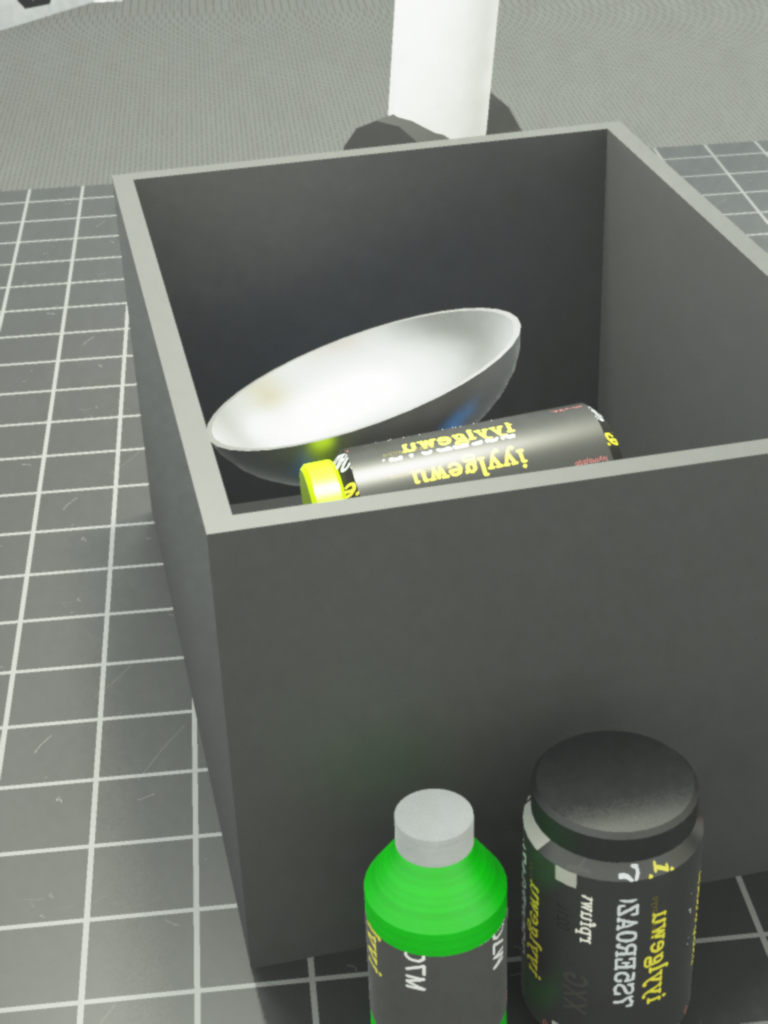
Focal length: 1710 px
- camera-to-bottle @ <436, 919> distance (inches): 25.3
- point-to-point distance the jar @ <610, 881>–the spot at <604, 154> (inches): 20.1
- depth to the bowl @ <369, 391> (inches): 36.4
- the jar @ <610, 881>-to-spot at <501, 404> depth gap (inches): 17.3
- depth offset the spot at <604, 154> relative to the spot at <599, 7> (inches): -150.5
